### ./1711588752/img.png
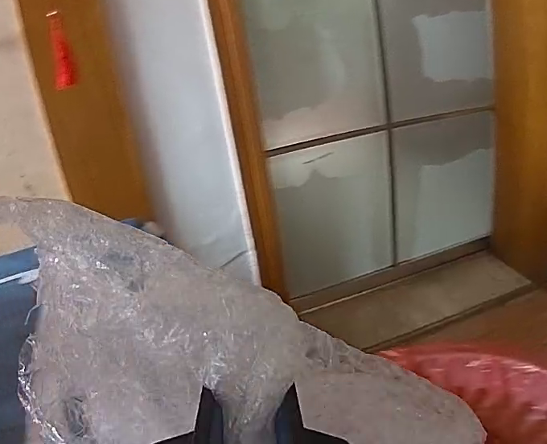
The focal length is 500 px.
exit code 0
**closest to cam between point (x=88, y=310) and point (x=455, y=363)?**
point (x=88, y=310)

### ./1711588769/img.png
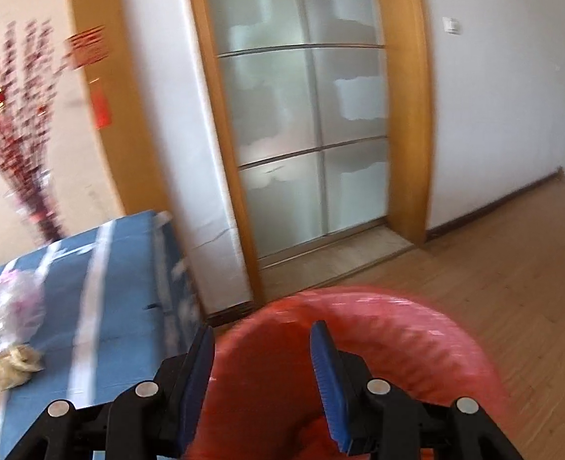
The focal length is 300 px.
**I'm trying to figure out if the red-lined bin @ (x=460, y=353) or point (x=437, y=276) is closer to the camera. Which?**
red-lined bin @ (x=460, y=353)

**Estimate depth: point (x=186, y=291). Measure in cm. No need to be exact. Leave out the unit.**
65

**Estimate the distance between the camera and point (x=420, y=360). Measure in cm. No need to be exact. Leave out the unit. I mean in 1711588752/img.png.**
33

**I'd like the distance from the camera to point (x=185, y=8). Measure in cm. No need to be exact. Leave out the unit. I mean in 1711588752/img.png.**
90

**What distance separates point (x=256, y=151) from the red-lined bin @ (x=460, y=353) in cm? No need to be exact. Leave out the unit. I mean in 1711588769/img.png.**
121

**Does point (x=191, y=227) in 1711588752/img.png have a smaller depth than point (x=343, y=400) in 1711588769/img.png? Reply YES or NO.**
NO

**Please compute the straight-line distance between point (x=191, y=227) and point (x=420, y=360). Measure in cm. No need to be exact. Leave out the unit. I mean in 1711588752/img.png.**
80

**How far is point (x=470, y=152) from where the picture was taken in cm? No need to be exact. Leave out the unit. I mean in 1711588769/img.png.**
149

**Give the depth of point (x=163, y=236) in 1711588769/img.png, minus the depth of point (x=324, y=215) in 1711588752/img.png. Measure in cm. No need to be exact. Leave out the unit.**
-99

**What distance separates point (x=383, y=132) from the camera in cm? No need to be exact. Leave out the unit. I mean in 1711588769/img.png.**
153

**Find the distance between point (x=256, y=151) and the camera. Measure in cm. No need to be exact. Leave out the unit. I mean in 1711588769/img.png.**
133

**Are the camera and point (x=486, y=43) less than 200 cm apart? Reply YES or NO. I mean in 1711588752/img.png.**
YES

